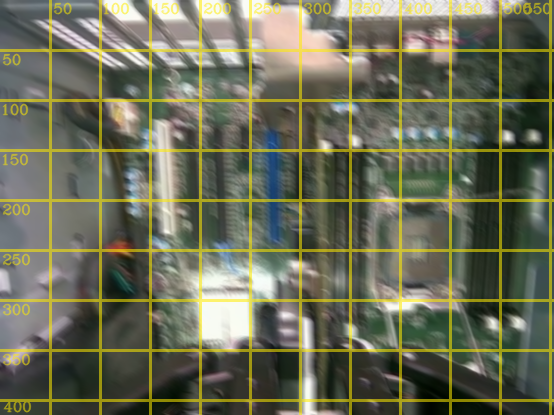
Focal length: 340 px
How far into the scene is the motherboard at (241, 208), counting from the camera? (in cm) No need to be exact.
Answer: Approximately 27 centimetres.
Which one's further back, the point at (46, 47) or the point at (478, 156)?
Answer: The point at (478, 156) is the farther one.
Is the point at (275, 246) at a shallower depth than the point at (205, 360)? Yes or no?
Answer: No.
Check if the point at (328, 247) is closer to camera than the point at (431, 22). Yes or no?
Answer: No.
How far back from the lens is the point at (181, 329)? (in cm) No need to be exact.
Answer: About 28 centimetres from the camera.
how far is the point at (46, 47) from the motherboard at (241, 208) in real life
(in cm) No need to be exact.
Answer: It comes to 16 centimetres.
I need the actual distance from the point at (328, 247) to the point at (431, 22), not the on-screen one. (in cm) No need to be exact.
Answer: That's roughly 17 centimetres.
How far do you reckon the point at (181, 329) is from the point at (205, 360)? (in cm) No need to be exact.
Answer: I'd say 21 centimetres.
